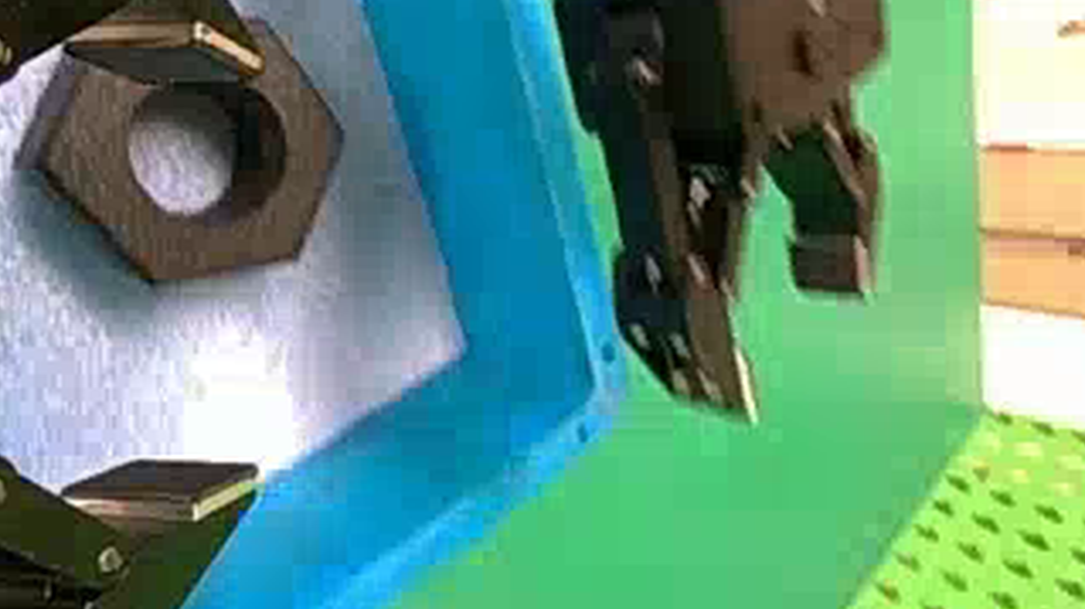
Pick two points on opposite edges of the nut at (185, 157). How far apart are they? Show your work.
True span ≈ 9.7 cm
Endpoints: (51, 184), (338, 127)
Apparent span = √((338 − 51)² + (184 − 127)²) = 293 px
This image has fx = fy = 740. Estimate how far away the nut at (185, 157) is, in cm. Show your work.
Distance from the camera = focal length × true span / apparent span = 740 × 9.7 / 293 = 24.5 cm
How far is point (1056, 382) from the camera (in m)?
1.147
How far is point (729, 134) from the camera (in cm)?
17.7
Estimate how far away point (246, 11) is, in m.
0.292
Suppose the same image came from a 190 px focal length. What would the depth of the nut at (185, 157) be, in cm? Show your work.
Distance from the camera = focal length × true span / apparent span = 190 × 9.7 / 293 = 6.3 cm
